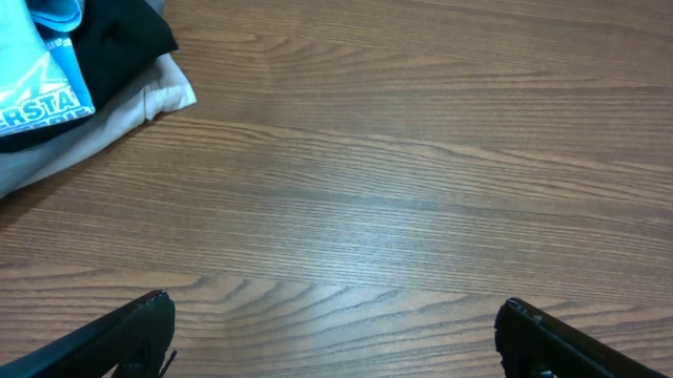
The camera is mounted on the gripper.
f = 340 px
> Which of pixel (69, 311) and pixel (115, 359) is at the front, depth-wise?
Pixel (115, 359).
> Which of pixel (524, 85) and pixel (285, 144) is at the front, depth-wise?
Pixel (285, 144).
> Which of pixel (78, 316) and pixel (443, 87) is at the front, depth-wise?
Pixel (78, 316).
> How far is pixel (259, 210) located from pixel (69, 311)?
Approximately 180 mm.
> At what distance from the camera does pixel (259, 210) appear?
Approximately 337 mm.
